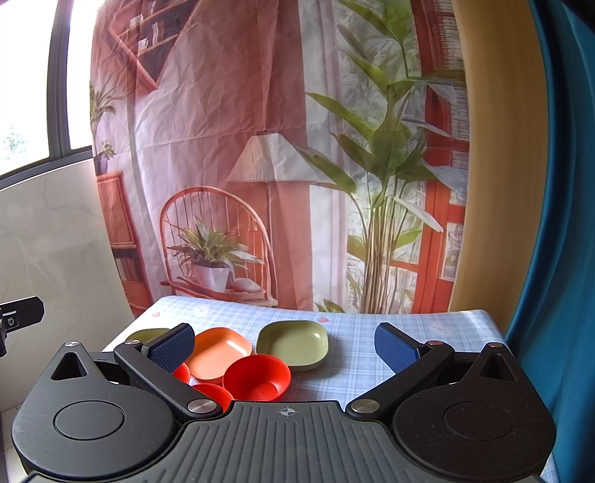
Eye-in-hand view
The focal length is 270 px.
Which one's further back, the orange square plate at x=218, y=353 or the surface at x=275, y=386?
orange square plate at x=218, y=353
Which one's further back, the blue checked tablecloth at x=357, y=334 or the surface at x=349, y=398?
blue checked tablecloth at x=357, y=334
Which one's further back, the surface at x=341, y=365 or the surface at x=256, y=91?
surface at x=256, y=91
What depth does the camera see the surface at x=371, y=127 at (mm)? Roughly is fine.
561
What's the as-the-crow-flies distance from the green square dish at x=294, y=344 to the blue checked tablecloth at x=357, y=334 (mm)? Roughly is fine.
146
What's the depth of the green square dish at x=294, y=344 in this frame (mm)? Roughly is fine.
590
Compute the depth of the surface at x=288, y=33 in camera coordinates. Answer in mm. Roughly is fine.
512
